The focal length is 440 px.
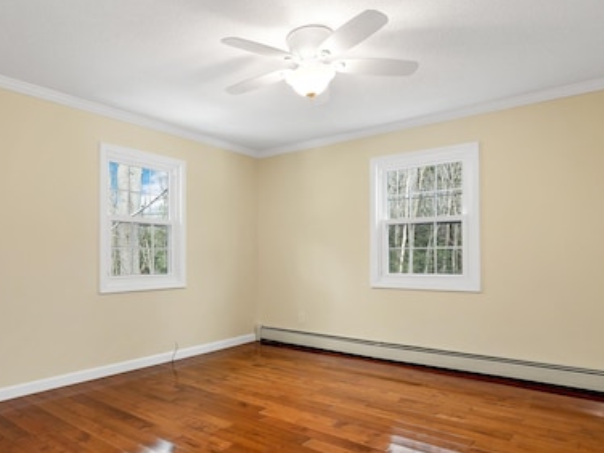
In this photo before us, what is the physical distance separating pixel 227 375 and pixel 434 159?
297 centimetres

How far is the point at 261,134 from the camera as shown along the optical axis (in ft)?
16.9

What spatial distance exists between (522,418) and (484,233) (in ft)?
5.77

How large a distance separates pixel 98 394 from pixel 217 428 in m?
1.21

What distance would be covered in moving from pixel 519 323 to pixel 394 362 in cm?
123

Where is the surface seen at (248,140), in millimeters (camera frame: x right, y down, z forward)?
(-683, -1025, 5399)

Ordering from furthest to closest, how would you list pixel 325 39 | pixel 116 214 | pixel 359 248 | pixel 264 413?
pixel 359 248, pixel 116 214, pixel 264 413, pixel 325 39

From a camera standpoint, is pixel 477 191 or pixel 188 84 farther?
pixel 477 191

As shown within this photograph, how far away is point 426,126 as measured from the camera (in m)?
4.84

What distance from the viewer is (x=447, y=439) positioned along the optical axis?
2.83 m

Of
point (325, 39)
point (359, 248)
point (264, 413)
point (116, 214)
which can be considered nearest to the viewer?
point (325, 39)

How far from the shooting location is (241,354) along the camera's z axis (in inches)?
197

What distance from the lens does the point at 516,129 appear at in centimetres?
440

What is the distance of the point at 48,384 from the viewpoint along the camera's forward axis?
3.34 m

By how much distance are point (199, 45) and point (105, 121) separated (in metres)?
1.58

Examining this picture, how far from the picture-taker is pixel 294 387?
12.4 ft

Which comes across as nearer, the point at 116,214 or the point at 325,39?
the point at 325,39

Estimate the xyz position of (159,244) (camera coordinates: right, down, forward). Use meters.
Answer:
(-1.55, 0.20, 4.62)

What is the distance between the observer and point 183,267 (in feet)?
15.6

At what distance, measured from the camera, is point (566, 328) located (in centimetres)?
409

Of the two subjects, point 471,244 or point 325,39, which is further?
point 471,244

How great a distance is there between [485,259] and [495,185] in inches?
27.1

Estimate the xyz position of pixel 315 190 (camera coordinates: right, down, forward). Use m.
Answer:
(0.12, -0.42, 5.46)
